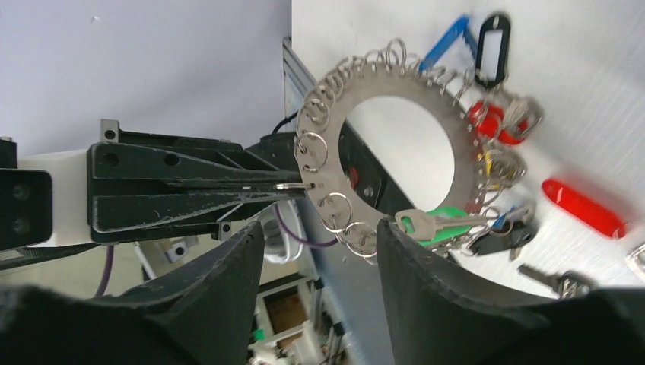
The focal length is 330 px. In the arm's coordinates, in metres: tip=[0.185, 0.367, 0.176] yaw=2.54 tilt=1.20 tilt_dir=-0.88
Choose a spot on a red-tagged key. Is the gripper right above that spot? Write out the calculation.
Red-tagged key: pixel (570, 199)
Going straight down, the gripper lands at: (563, 155)
Offset right in the image ≈ 0.017 m
Offset up in the image ≈ -0.020 m
Image right, in the arm's axes = (cos(yaw), sin(yaw)) = (cos(2.54), sin(2.54)) = (-0.824, 0.566)
Image up, in the arm's axes = (-sin(yaw), cos(yaw)) = (-0.566, -0.824)
Move = offset right · image right + offset up · image up = 0.017 · (-0.824, 0.566) + (-0.020) · (-0.566, -0.824) = (-0.003, 0.026) m
Goal = tip + move = (0.185, 0.367) + (-0.003, 0.026) = (0.182, 0.393) m
Distance to move = √((-0.003)² + 0.026²) = 0.026 m
Lined up (within 0.02 m)? 0.026 ≥ 0.02, so no
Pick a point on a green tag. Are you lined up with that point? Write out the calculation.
Green tag: pixel (449, 212)
Going straight down, the gripper lands at: (563, 155)
Offset right in the image ≈ -0.014 m
Offset up in the image ≈ -0.035 m
Image right, in the arm's axes = (cos(yaw), sin(yaw)) = (cos(2.54), sin(2.54)) = (-0.824, 0.566)
Image up, in the arm's axes = (-sin(yaw), cos(yaw)) = (-0.566, -0.824)
Move = offset right · image right + offset up · image up = -0.014 · (-0.824, 0.566) + (-0.035) · (-0.566, -0.824) = (0.031, 0.021) m
Goal = tip + move = (0.185, 0.367) + (0.031, 0.021) = (0.216, 0.388) m
Distance to move = √(0.031² + 0.021²) = 0.037 m
Lined up (within 0.02 m)? 0.037 ≥ 0.02, so no
